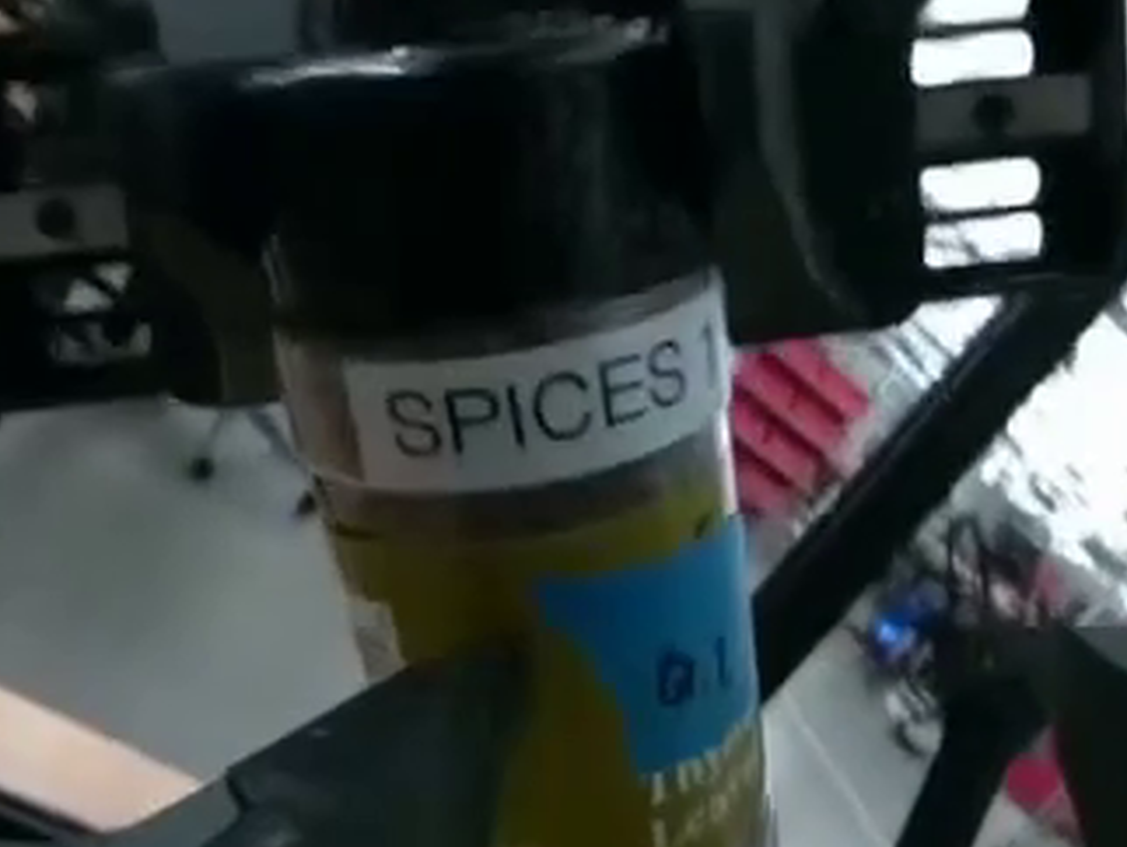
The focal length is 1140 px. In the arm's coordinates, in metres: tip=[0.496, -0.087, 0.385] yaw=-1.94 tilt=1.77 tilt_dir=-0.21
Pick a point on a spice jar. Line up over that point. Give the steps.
Spice jar: pixel (558, 656)
Where the gripper would land: (667, 823)
Gap right in the image ≈ -0.019 m
Gap up in the image ≈ -0.002 m
Image right, in the arm's axes = (cos(yaw), sin(yaw)) = (cos(-1.94), sin(-1.94)) = (-0.361, -0.933)
Image up, in the arm's axes = (-sin(yaw), cos(yaw)) = (0.933, -0.361)
Move = gap right × image right + gap up × image up = -0.019 × (-0.361, -0.933) + (-0.002) × (0.933, -0.361) = (0.005, 0.018) m
New position = tip + move = (0.496, -0.087) + (0.005, 0.018) = (0.501, -0.069) m
Distance to move = √(0.005² + 0.018²) = 0.019 m
Lined up before moving (within 0.02 m)? 0.019 < 0.02, so yes
